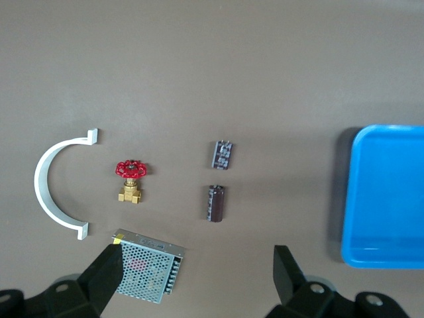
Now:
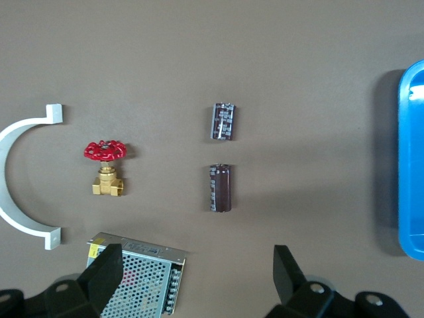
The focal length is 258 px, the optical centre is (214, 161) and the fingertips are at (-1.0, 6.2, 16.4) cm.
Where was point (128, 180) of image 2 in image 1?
[145, 191]
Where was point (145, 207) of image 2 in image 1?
[156, 212]
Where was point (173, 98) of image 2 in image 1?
[185, 132]
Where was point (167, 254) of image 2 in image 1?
[171, 249]
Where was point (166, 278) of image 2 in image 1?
[169, 267]
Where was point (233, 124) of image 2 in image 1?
[230, 158]
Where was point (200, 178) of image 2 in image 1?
[200, 194]
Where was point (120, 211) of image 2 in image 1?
[137, 214]
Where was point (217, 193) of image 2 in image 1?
[213, 208]
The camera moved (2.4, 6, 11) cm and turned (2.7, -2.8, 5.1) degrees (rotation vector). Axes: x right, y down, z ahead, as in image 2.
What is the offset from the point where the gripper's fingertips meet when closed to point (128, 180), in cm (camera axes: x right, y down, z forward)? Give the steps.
Match in image 1: (145, 191)
Lens distortion: small
With the camera's turn undone = (145, 191) rotated by (-2.7, 2.8, -5.1) degrees = (161, 208)
Parallax in x = 161 - 128 = 33 px
Pixels from centre = 161 - 214 = -53 px
Depth = (focal length × move right - pixels from centre × move ahead) / parallax = (258 × 2.4 - (-53) × 11) / 33 = (619.2 - (-583)) / 33 = 1202.2 / 33 = 36.4 cm
Right of the camera = (x - centre x) × depth / focal length = (128 - 214) × 36.4 / 258 = -12.1 cm
Down from the camera = (y - centre y) × depth / focal length = (180 - 161) × 36.4 / 258 = 2.7 cm
From the fingertips = (right, down, depth) - fingertips = (-12.1, 2.7, 36.4) - (-1.0, 6.2, 16.4) = (-11.1, -3.5, 20.0) cm
Would closing now pinch that exact spot? no
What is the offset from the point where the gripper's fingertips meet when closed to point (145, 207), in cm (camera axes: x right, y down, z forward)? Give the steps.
Match in image 1: (156, 212)
Lens distortion: small
With the camera's turn undone = (156, 212) rotated by (-2.7, 2.8, -5.1) degrees = (174, 229)
Parallax in x = 174 - 145 = 29 px
Pixels from centre = 174 - 214 = -40 px
Depth = (focal length × move right - pixels from centre × move ahead) / parallax = (258 × 2.4 - (-40) × 11) / 29 = (619.2 - (-440)) / 29 = 1059.2 / 29 = 36.5 cm
Right of the camera = (x - centre x) × depth / focal length = (145 - 214) × 36.5 / 258 = -9.8 cm
Down from the camera = (y - centre y) × depth / focal length = (207 - 161) × 36.5 / 258 = 6.5 cm
From the fingertips = (right, down, depth) - fingertips = (-9.8, 6.5, 36.5) - (-1.0, 6.2, 16.4) = (-8.8, 0.3, 20.1) cm
Would closing now pinch that exact spot? no
